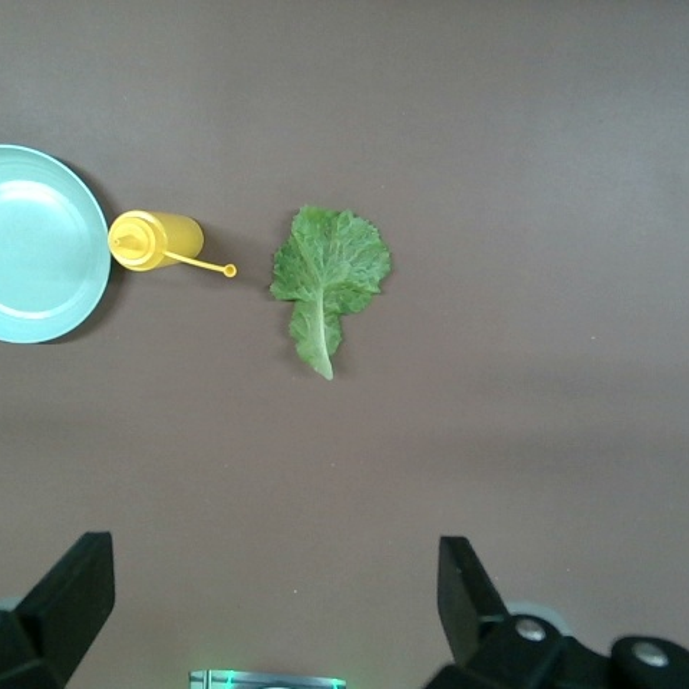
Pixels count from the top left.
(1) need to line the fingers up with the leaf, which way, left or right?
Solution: right
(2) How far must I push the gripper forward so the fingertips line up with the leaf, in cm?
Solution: around 41.4 cm
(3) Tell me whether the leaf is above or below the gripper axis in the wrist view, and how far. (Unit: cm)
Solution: up 9.6 cm
